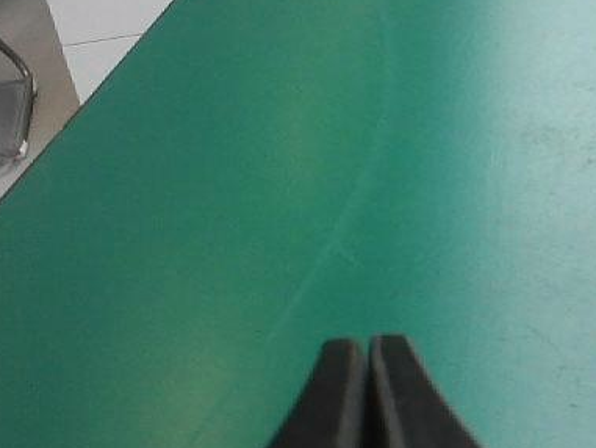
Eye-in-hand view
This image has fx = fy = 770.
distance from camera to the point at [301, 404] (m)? It's 0.095 meters away.
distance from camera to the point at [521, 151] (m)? It's 0.442 meters away.
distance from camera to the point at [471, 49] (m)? It's 0.534 meters away.
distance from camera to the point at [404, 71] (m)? It's 0.519 meters away.
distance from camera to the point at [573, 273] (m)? It's 0.367 meters away.
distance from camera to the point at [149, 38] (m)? It's 0.578 meters away.
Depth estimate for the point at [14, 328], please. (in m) About 0.375 meters from the camera.
